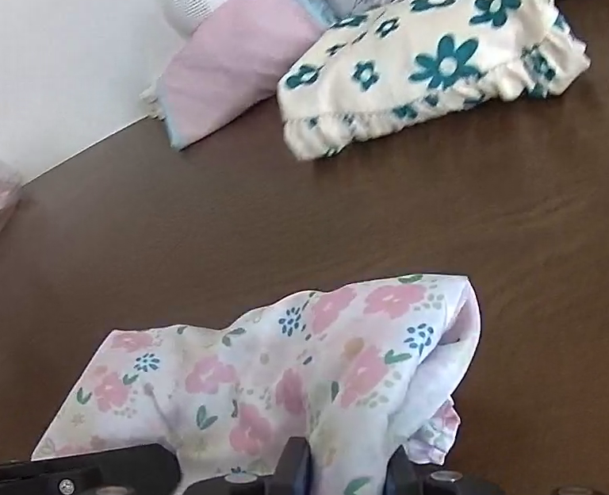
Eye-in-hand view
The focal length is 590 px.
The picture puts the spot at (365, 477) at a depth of 11 centimetres.
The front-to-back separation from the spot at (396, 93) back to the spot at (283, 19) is 16 centimetres.
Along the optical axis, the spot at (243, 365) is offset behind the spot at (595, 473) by 3 centimetres.
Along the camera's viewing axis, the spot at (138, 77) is 65 centimetres out.
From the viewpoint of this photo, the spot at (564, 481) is 14 centimetres away.
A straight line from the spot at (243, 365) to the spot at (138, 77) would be 56 centimetres long.
